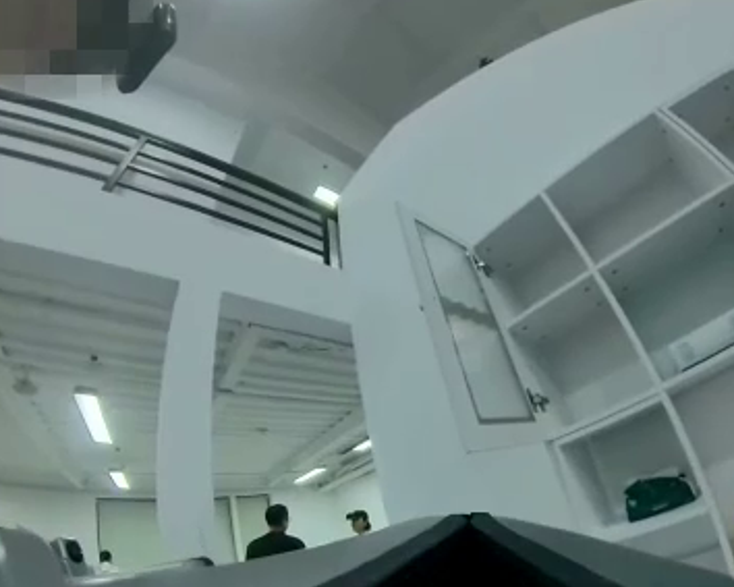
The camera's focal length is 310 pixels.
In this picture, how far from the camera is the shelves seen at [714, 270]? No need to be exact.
0.5 m
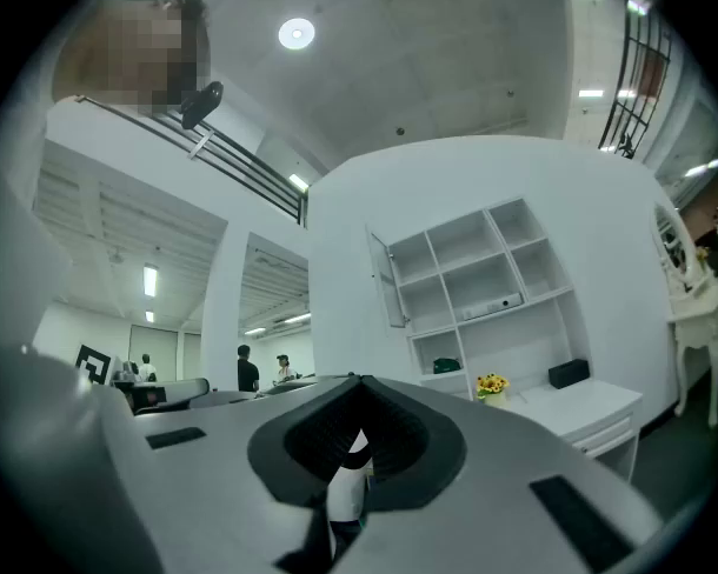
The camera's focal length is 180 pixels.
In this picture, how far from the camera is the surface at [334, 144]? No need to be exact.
3.8 m
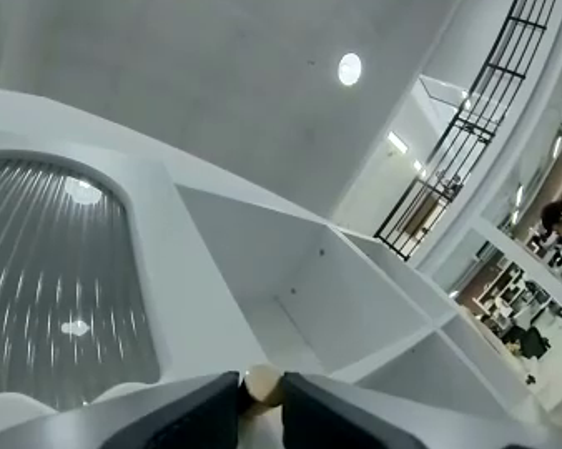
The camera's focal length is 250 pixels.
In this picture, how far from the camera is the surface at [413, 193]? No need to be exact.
4.8 m
